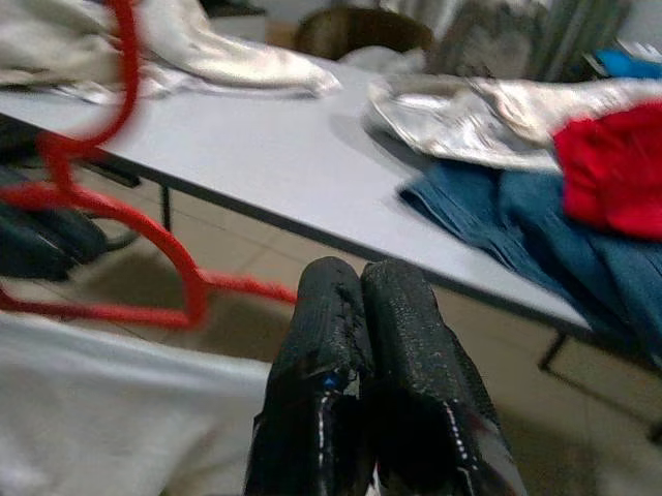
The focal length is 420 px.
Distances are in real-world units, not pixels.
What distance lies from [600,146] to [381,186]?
220mm

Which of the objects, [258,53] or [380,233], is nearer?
[380,233]

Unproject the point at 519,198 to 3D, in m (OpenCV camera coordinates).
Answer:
(0.182, -0.042, 0.399)

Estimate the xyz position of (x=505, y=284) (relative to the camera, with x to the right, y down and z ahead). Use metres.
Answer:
(0.147, 0.036, 0.349)

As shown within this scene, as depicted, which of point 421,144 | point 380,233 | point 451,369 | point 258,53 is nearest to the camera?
point 451,369

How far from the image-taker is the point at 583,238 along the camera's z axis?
0.34 m

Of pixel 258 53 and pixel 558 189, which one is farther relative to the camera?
pixel 258 53

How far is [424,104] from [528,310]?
0.33m

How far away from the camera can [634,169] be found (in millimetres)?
354

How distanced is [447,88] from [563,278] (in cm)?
32.7

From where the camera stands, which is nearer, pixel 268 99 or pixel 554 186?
pixel 554 186

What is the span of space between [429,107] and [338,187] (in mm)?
207

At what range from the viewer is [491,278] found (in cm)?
35.4

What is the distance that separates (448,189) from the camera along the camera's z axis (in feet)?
1.43

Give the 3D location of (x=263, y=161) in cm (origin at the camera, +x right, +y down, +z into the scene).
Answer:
(-7.5, -8.9, 45.6)

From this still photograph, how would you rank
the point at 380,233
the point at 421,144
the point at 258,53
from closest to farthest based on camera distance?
the point at 380,233, the point at 421,144, the point at 258,53

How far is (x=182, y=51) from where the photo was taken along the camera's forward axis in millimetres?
614

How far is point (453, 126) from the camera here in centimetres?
51.7

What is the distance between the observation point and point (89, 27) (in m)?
0.57

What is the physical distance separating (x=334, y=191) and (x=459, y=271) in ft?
0.50

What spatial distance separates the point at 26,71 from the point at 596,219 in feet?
2.15

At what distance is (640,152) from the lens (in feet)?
1.23

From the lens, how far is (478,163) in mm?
462
